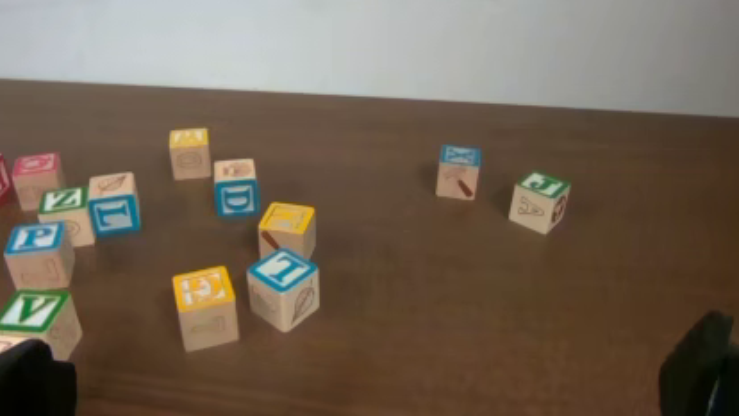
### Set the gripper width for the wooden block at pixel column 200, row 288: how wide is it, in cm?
3.0 centimeters

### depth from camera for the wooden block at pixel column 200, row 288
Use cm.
32.2 centimeters

